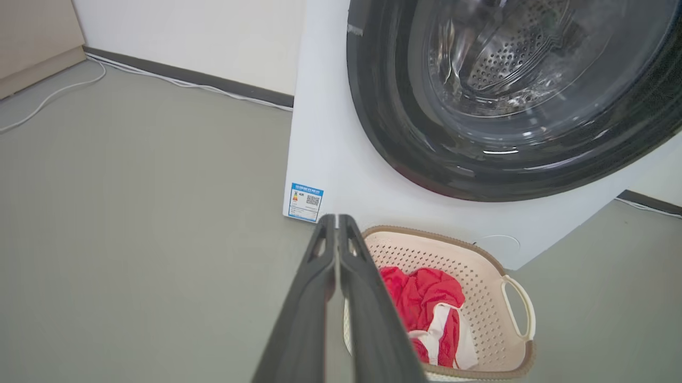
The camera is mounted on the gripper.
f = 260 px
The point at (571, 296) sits 64 centimeters from the camera.
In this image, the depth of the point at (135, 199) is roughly 58 centimeters.
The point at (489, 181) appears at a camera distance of 45 centimeters.
